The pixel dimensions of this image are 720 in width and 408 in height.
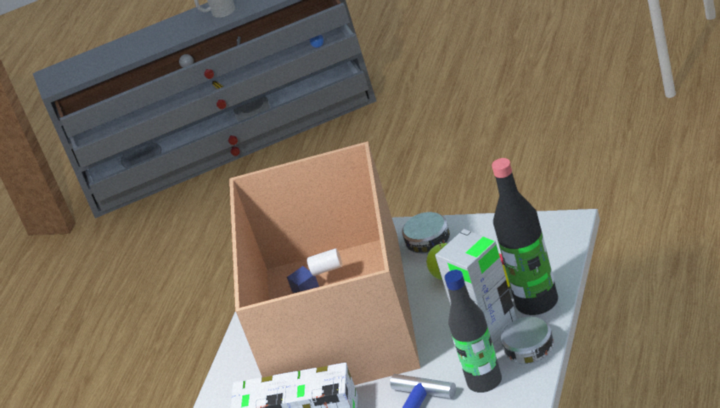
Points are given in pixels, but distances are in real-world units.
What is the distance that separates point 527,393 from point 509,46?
8.113 feet

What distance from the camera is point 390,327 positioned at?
2.888 meters

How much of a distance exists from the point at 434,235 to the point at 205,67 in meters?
1.746

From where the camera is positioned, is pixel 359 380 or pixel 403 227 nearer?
pixel 359 380

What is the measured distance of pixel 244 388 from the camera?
2.904 m

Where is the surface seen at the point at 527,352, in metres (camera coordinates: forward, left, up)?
(2.867, -0.277, -0.245)

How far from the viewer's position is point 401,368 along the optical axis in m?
2.943

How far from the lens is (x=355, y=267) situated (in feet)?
10.512

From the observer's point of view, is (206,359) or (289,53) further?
(289,53)

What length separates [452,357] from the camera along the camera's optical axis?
9.672ft

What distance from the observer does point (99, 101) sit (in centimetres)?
484.6

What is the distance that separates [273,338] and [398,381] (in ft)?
0.724

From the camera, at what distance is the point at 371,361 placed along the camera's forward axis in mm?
2928

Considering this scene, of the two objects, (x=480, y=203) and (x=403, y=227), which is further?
(x=480, y=203)

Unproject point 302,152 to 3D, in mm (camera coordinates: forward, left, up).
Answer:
(5016, 166, 148)

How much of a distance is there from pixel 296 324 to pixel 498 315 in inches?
13.37

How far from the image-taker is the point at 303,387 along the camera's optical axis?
2868 millimetres

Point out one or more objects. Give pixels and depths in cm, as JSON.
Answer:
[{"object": "can", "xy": [425, 232], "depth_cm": 317.9}, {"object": "hammer", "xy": [421, 388], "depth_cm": 287.2}]
